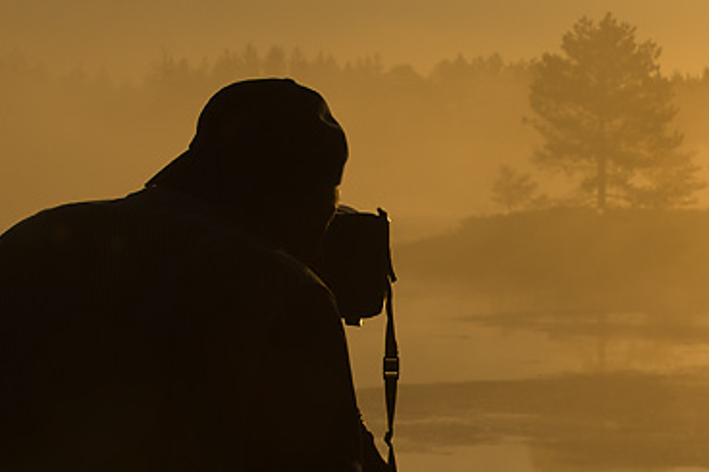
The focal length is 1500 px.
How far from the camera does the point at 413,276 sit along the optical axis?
53.7 meters

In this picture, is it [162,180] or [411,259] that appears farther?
[411,259]

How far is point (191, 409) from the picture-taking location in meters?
1.93

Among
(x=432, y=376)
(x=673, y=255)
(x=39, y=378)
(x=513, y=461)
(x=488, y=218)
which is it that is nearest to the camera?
(x=39, y=378)

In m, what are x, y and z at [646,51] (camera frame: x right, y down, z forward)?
(13.09, -8.31, 66.86)

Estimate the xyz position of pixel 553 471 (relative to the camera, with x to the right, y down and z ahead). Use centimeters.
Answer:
(195, 231, 1455)

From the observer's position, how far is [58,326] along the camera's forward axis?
6.33ft

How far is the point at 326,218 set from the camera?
217 centimetres

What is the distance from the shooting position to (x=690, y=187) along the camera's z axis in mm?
66351

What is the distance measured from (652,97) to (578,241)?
10809mm

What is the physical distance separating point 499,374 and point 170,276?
21.1m

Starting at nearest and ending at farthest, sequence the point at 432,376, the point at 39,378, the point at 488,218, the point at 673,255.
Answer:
1. the point at 39,378
2. the point at 432,376
3. the point at 673,255
4. the point at 488,218

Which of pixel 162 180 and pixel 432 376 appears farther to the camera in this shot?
pixel 432 376

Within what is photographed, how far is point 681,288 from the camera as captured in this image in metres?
46.1

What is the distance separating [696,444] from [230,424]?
14982mm

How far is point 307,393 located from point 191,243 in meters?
0.25

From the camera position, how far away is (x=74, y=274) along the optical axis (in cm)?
196

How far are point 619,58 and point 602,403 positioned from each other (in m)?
49.0

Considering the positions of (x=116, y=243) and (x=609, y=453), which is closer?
(x=116, y=243)

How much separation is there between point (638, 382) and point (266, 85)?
804 inches

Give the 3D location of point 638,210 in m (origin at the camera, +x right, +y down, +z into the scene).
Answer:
(11.83, -1.05, 61.86)

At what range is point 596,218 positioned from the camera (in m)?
61.1

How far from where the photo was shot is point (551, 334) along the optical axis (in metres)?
30.8
